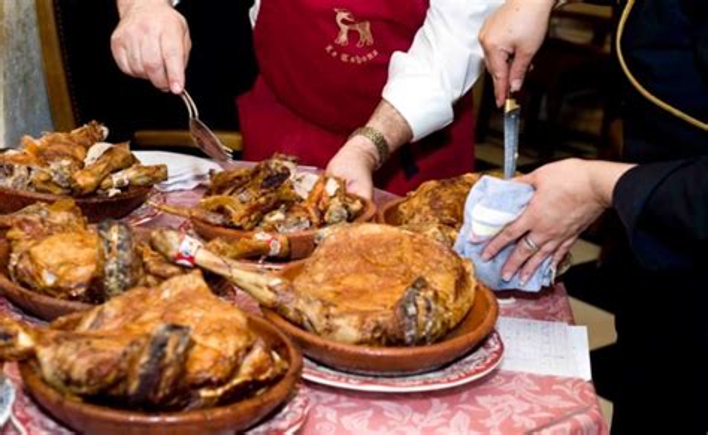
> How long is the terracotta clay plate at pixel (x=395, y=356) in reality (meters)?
approx. 0.25 metres
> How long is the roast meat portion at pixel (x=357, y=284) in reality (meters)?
approx. 0.37 metres
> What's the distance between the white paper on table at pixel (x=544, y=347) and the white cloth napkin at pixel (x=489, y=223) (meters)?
approx. 0.18 metres
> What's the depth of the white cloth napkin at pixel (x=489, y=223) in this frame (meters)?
approx. 2.02 metres
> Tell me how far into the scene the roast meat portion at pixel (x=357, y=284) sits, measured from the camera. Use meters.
approx. 1.80 metres
